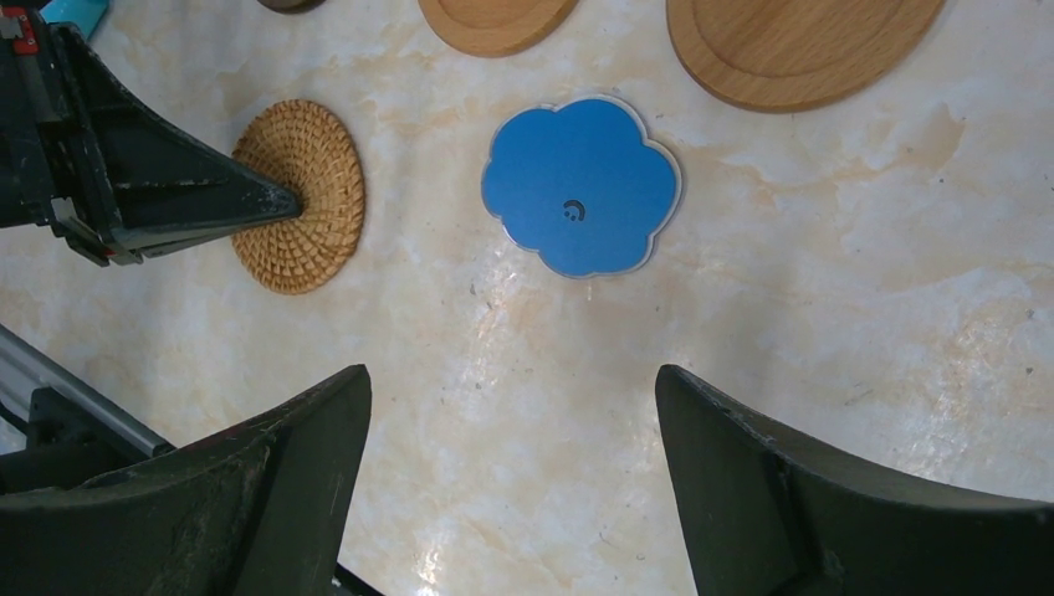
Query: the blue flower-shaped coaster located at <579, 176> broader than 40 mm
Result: yes
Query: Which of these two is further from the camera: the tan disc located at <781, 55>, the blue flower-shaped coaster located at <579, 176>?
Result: the blue flower-shaped coaster
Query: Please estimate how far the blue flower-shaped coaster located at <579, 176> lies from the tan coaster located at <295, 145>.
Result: 167 mm
